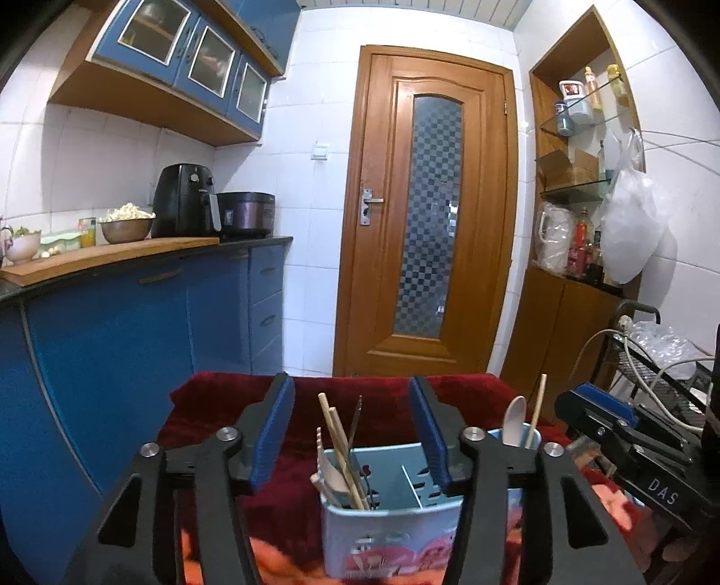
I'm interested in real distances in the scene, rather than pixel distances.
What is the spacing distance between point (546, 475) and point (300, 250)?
1414 millimetres

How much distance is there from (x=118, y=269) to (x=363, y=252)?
3.599 feet

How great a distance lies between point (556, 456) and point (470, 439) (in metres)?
0.030

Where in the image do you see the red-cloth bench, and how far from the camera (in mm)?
(450, 386), 462 mm

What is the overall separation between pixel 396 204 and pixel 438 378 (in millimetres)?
1006

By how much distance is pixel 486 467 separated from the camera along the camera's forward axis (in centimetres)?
5.9

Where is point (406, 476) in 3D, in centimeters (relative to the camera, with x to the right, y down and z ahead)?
(4.1, 13.1, 18.4)

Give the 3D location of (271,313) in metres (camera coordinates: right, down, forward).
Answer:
(-0.401, 0.028, 1.313)

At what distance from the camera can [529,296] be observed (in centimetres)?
108.2

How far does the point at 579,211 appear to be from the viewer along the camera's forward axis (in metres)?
0.831

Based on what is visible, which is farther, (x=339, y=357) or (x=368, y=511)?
(x=339, y=357)

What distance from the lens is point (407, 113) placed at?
1.130m

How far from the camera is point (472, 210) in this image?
1.223 meters

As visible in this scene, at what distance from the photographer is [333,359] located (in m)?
1.528

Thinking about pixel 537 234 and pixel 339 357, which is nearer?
pixel 537 234

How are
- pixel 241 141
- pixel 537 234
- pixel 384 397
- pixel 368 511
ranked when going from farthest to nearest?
1. pixel 241 141
2. pixel 537 234
3. pixel 384 397
4. pixel 368 511

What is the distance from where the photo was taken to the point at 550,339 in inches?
34.28

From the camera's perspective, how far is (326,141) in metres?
1.219
